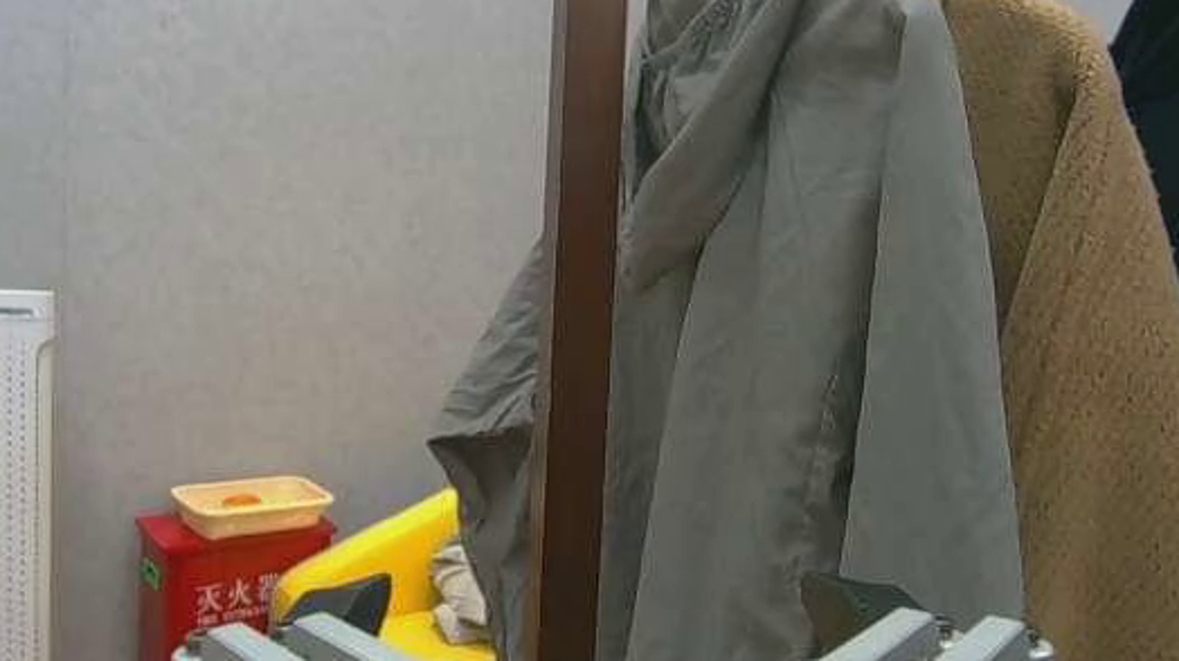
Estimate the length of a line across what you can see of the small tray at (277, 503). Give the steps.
Real size ≈ 29.5 cm
Edge pixels: (179, 514), (331, 498)
Size in the image = √((331 − 179)² + (514 − 498)²) = 153 px
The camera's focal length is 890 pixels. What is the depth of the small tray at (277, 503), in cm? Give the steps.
Depth = focal length × real size / size in the image = 890 × 29.5 / 153 = 171.6 cm
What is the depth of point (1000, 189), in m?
0.370
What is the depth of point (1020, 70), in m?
0.366
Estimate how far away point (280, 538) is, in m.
1.798
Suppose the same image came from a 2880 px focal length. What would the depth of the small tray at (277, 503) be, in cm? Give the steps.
Depth = focal length × real size / size in the image = 2880 × 29.5 / 153 = 555.3 cm
